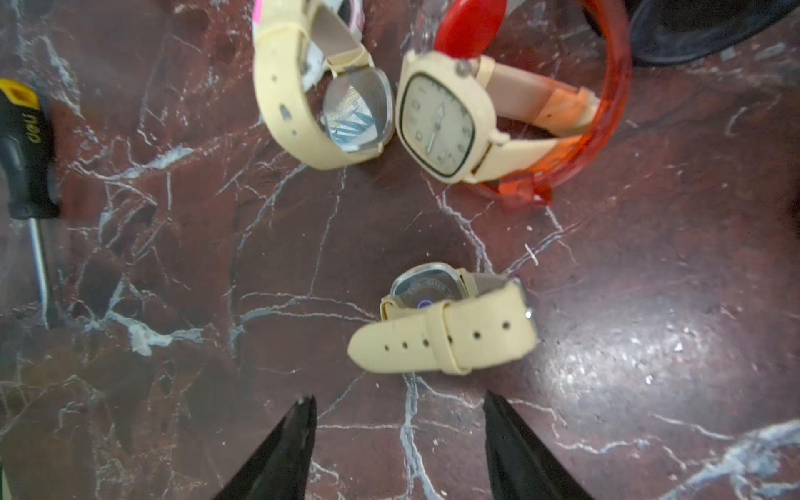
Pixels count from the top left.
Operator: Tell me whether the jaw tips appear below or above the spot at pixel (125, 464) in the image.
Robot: Above.
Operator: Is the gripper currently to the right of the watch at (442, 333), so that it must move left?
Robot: No.
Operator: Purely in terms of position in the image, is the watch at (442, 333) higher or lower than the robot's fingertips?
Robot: Higher.
